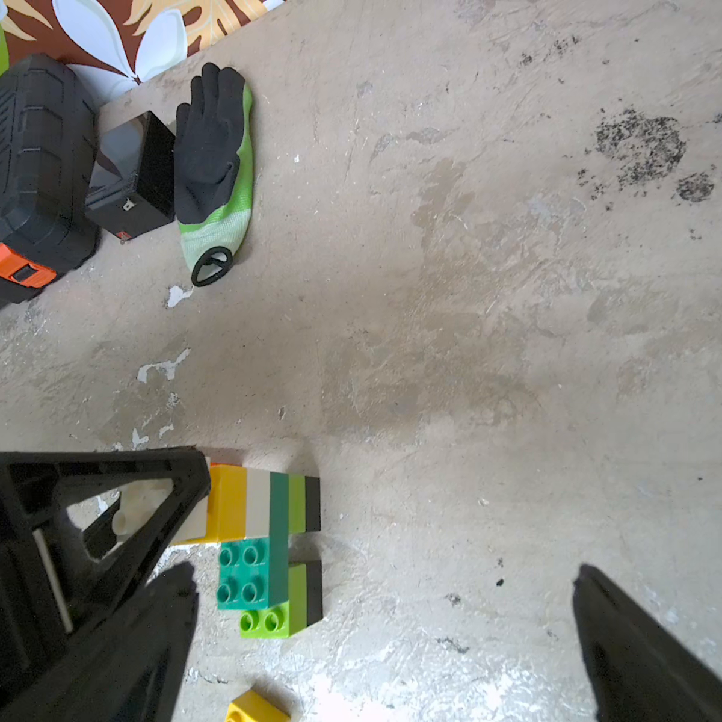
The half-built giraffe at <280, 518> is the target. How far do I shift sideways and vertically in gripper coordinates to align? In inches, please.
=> left: 2.1, down: 3.5
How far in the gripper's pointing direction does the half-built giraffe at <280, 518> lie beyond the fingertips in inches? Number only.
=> 4.1
